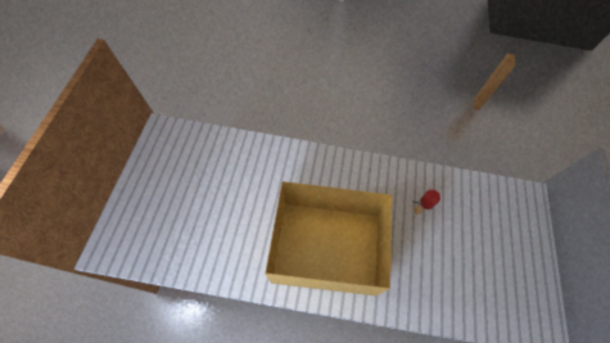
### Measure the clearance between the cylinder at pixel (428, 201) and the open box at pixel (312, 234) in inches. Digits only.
6

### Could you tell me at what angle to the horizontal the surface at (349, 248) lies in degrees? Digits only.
0

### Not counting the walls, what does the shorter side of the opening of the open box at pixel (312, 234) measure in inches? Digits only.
10

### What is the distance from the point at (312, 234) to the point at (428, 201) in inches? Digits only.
15

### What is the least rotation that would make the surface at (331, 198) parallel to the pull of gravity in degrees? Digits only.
0

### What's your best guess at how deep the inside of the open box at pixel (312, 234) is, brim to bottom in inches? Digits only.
7

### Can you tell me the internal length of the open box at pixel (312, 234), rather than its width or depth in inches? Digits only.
12

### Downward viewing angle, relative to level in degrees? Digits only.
65

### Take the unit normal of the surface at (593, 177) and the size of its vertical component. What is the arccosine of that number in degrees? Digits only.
90

